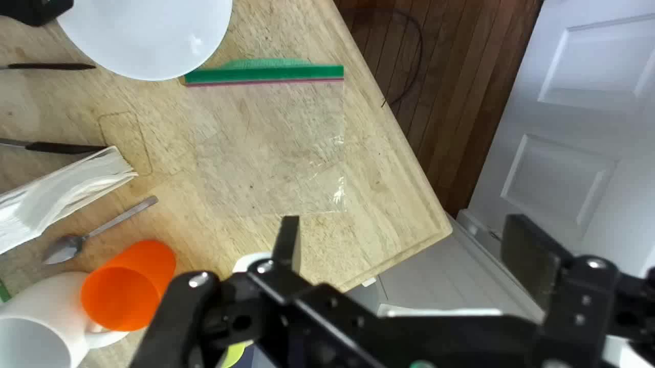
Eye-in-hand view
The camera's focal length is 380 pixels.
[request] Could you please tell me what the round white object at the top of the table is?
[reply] It is a white plate.
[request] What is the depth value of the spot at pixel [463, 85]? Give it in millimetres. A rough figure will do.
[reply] around 1255 millimetres
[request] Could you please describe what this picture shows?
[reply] A black gripper is seen above a wooden table holding a plate, a clear plastic bag, a spoon, cups and other utensils, with a wooden floor and a white panelled door beyond.
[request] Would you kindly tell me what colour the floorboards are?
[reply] Dark reddish brown
